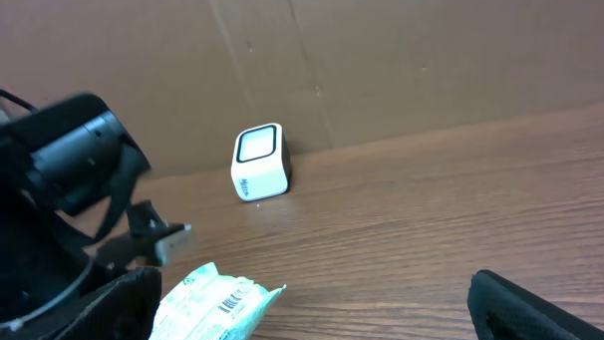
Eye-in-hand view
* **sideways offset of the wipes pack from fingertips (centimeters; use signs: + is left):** 7.0
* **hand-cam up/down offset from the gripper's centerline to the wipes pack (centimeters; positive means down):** 9.9
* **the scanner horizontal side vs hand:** left
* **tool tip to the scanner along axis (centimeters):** 41.4
